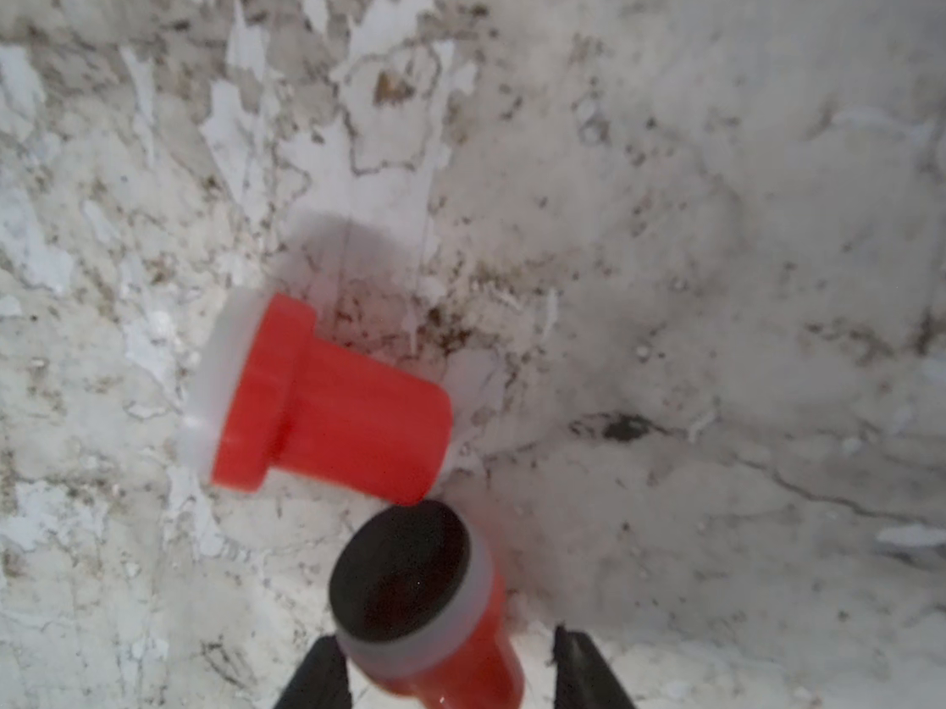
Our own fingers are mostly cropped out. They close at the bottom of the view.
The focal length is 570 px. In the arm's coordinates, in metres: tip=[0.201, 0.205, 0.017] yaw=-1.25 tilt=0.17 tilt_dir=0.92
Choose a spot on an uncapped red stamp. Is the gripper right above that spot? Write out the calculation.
Uncapped red stamp: pixel (423, 626)
Spot straight below the gripper: (439, 673)
Offset right in the picture ≈ -0.002 m
Offset up in the picture ≈ 0.017 m
Picture right, in the arm's axes = (cos(yaw), sin(yaw)) = (cos(-1.25), sin(-1.25)) = (0.315, -0.949)
Picture up, in the arm's axes = (-sin(yaw), cos(yaw)) = (0.949, 0.315)
Move = offset right × picture right + offset up × picture up = -0.002 × (0.315, -0.949) + 0.017 × (0.949, 0.315) = (0.016, 0.007) m
New position = tip + move = (0.201, 0.205) + (0.016, 0.007) = (0.217, 0.212) m
Distance to move = √(0.016² + 0.007²) = 0.017 m
Lined up (within 0.02 m)? 0.017 < 0.02, so yes
